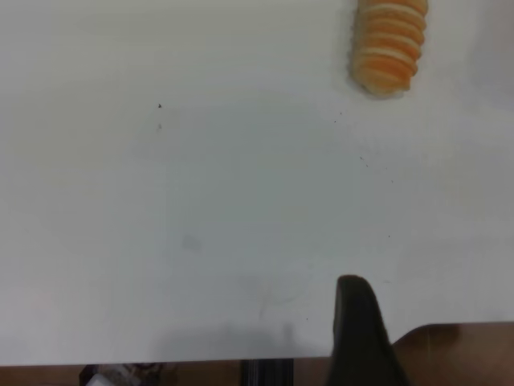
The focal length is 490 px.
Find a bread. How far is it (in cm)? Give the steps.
Pixel: (389, 44)
Opposite edges: (351, 43), (421, 49)
Apparent size = sqrt((421 - 351)^2 + (49 - 43)^2) = 70 px
Actual size: about 6.5 cm
Distance = focal length * actual size / apparent size = 490 * 6.5 / 70 = 45.5 cm
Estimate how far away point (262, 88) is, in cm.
47.8
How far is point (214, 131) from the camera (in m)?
0.466
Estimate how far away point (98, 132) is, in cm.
46.2
